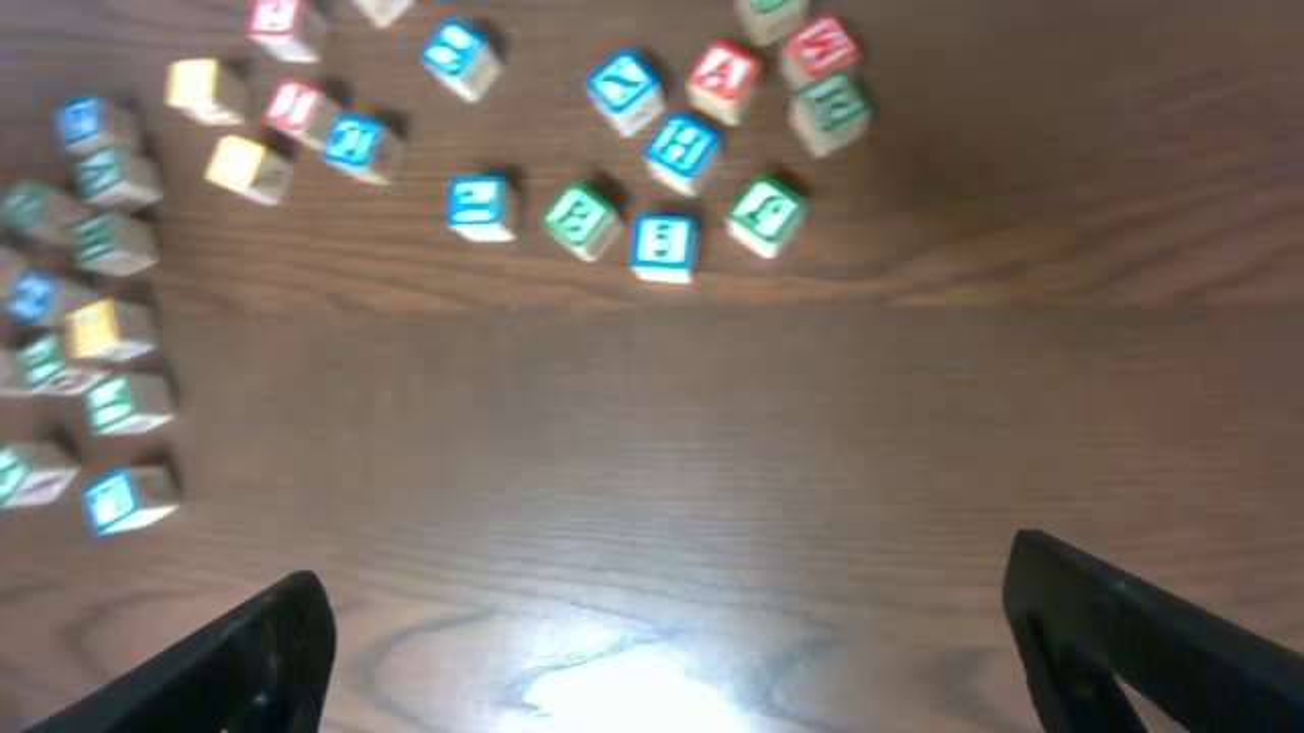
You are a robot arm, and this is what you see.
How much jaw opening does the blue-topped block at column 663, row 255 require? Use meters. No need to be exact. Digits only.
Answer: 0.03
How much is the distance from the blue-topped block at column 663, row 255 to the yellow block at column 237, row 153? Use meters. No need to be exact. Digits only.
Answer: 0.28
